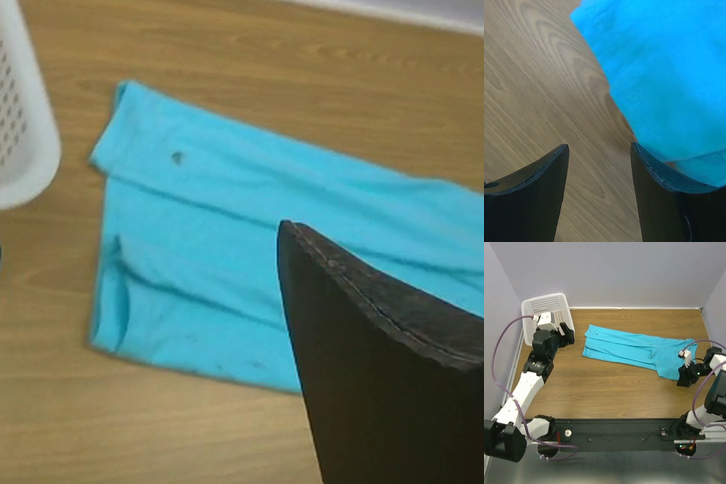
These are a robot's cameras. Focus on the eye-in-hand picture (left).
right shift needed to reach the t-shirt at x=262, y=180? Yes
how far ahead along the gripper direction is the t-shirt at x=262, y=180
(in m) About 0.227 meters along the axis.
